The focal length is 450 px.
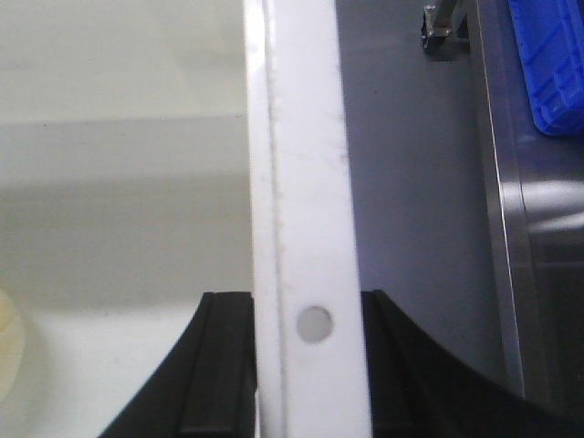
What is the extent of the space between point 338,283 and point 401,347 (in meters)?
0.02

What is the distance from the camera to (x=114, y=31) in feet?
0.69

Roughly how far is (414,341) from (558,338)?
0.67m

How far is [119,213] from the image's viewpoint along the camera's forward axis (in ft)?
1.04

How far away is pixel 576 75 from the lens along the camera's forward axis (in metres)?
0.66

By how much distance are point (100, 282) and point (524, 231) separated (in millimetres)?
626

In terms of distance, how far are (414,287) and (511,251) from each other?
1.456ft

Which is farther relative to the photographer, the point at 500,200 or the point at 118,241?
the point at 500,200

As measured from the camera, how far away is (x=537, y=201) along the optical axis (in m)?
0.73

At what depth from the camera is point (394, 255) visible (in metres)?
1.09

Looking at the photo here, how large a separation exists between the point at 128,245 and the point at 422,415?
275mm

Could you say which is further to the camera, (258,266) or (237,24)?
(237,24)

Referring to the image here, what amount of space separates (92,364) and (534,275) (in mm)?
615

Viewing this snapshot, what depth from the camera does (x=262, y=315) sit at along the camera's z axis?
0.268 feet

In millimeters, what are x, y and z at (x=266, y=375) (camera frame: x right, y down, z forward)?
(-4, 30, 80)

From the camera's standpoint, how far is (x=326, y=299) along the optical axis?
7.7 cm

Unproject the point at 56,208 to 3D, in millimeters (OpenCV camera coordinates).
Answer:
(-165, 3, 320)

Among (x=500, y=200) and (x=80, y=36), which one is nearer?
(x=80, y=36)

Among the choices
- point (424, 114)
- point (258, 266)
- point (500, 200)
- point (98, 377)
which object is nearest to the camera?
point (258, 266)

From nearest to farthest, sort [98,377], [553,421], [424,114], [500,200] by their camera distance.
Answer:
[553,421], [98,377], [500,200], [424,114]

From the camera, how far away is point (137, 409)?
7.2 cm

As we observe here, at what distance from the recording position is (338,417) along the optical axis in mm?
70

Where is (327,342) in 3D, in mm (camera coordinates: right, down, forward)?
(6, 23, 75)
